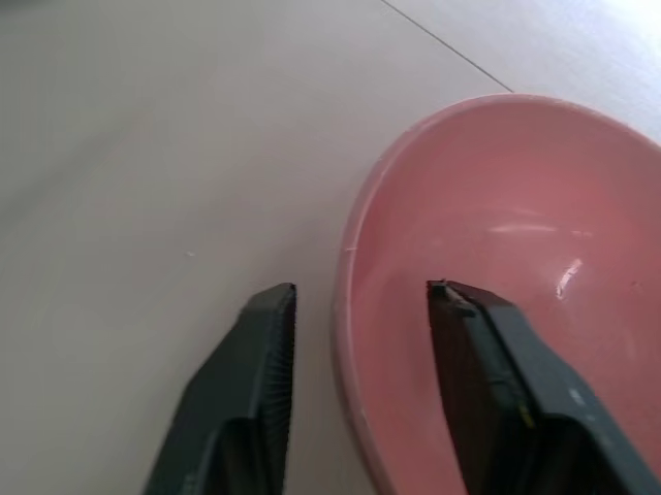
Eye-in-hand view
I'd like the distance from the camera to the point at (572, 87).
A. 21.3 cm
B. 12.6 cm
A. 21.3 cm
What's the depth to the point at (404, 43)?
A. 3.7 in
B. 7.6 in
B. 7.6 in
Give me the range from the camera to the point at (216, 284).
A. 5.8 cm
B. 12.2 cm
B. 12.2 cm
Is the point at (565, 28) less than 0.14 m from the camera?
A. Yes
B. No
B. No
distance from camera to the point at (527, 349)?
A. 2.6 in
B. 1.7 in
A. 2.6 in
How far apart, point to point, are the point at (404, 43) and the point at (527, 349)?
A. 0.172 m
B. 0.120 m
A. 0.172 m
